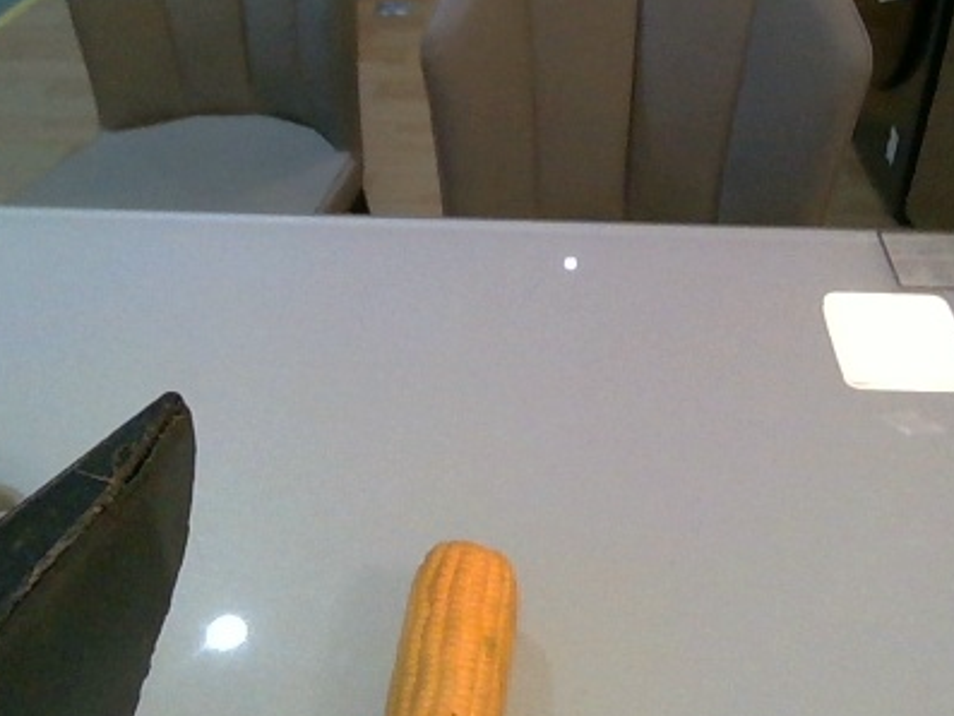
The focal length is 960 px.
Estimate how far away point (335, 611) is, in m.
0.479
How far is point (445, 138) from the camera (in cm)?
103.0
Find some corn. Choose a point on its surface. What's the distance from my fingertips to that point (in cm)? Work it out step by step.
Where the fingertips would meet: pixel (582, 434), depth ~ 10.0 cm
Corn: pixel (445, 702), depth ~ 37.9 cm
Forward = object depth - fingertip depth = 37.9 - 10.0 = 27.9 cm
Right of the fingertips ~ -3.3 cm
Down from the fingertips ~ 17.0 cm
Distance = sqrt(forward**2 + right**2 + down**2) = sqrt(27.9**2 + (-3.3)**2 + 17.0**2) = 32.8 cm
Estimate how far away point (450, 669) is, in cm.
39.2
